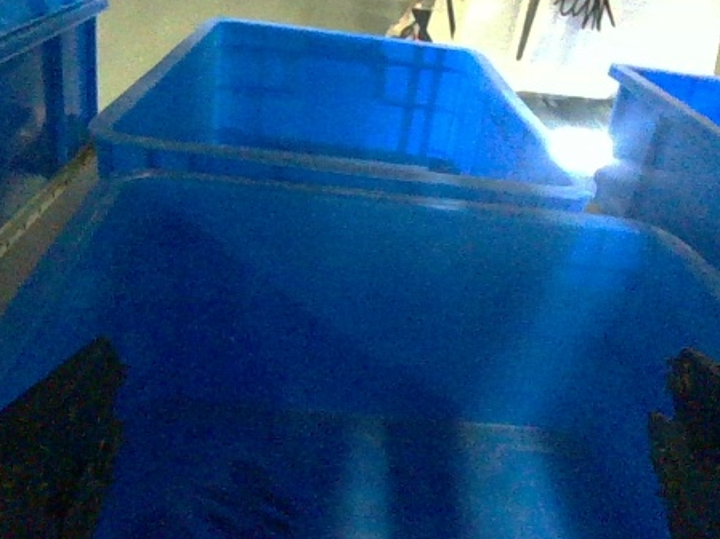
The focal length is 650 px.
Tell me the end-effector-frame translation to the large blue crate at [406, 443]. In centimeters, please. 3.2 cm to the right, then 26.6 cm down, then 21.4 cm forward.
